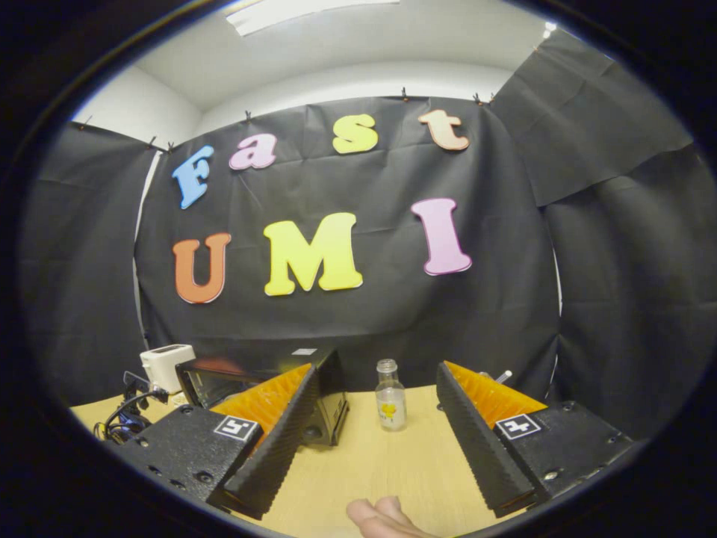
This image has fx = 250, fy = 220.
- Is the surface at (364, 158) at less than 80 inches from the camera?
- Yes.
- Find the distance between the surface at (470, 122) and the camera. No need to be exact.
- 33 inches.
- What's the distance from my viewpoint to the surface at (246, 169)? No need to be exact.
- 35 inches.
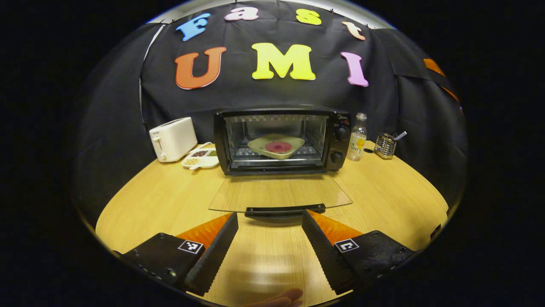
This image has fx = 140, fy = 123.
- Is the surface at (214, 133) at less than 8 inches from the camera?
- No.
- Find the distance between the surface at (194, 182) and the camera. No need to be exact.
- 14 inches.
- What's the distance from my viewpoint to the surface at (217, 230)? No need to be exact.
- 4 inches.
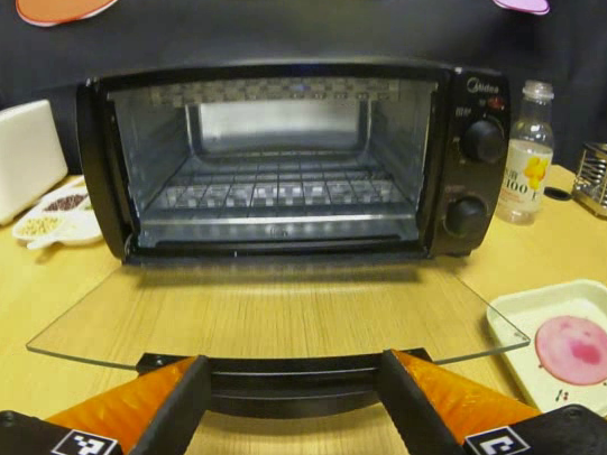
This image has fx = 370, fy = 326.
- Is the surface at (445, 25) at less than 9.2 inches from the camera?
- No.
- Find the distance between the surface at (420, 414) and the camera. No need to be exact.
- 4 inches.
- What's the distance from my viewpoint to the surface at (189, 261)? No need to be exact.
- 13 inches.
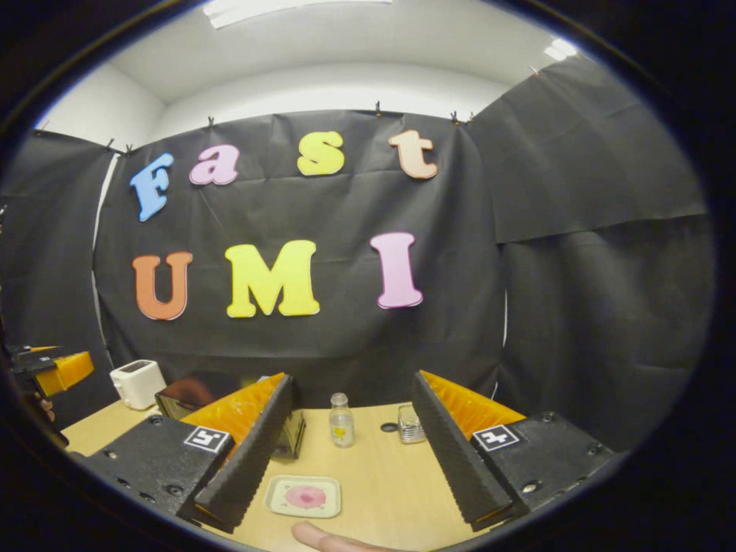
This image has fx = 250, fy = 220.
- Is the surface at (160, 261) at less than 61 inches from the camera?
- Yes.
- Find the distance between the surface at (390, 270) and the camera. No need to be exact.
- 35 inches.
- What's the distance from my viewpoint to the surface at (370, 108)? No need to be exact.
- 38 inches.
